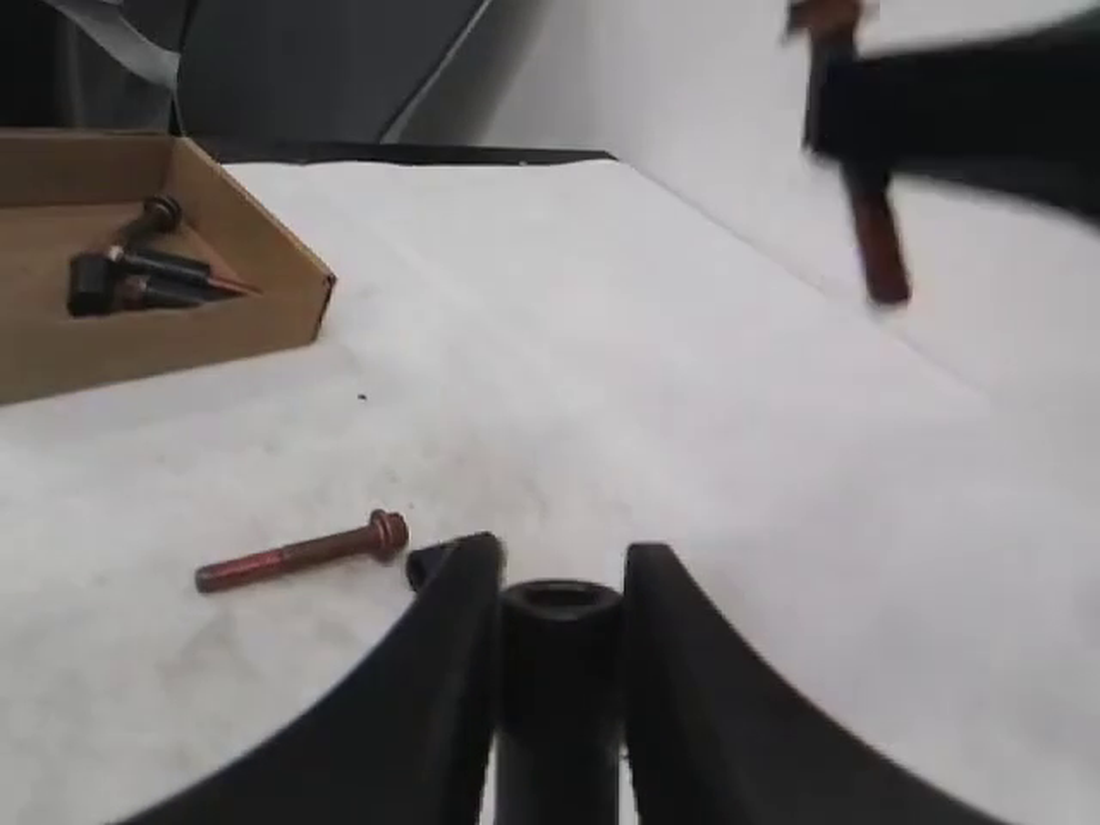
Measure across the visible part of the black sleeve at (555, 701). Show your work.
Actual size ≈ 1.5 cm
Edge pixels: (500, 700), (620, 704)
Apparent size = √((620 - 500)² + (704 - 700)²) = 120 px
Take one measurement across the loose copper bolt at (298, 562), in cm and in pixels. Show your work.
Actual size ≈ 7.2 cm
Edge pixels: (207, 592), (406, 528)
Apparent size = √((406 - 207)² + (592 - 528)²) = 209 px
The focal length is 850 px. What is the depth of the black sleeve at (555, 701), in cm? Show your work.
Distance from the camera = focal length × actual size / apparent size = 850 × 1.5 / 120 = 10.6 cm
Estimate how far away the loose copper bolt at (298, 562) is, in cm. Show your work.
Distance from the camera = focal length × actual size / apparent size = 850 × 7.2 / 209 = 29.3 cm
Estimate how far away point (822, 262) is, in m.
0.763
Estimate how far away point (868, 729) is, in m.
0.336
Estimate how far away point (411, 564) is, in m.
0.322
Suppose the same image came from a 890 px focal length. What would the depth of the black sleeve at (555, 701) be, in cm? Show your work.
Distance from the camera = focal length × actual size / apparent size = 890 × 1.5 / 120 = 11.1 cm
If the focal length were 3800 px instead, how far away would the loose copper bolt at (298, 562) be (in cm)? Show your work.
Distance from the camera = focal length × actual size / apparent size = 3800 × 7.2 / 209 = 130.9 cm
